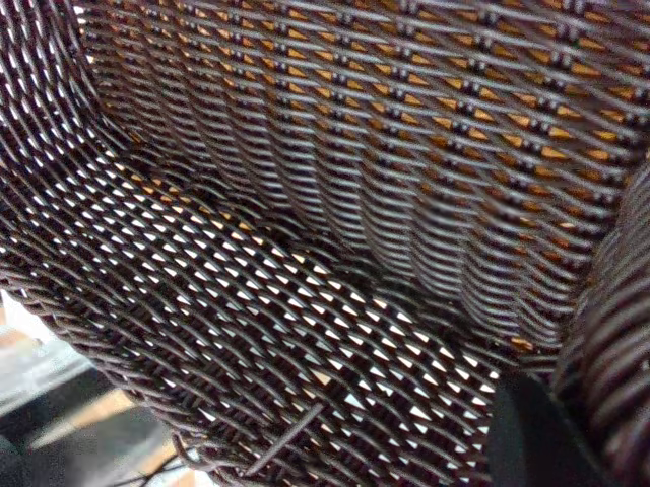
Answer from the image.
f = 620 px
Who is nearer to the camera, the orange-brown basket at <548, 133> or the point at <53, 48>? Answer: the orange-brown basket at <548, 133>
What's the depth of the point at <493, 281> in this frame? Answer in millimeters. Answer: 254 millimeters
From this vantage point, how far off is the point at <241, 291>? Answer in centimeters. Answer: 27.8 centimeters
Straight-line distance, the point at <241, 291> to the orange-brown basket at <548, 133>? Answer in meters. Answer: 0.144 meters
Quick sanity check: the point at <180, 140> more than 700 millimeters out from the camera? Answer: no
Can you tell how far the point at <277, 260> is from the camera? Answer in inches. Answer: 11.6 inches
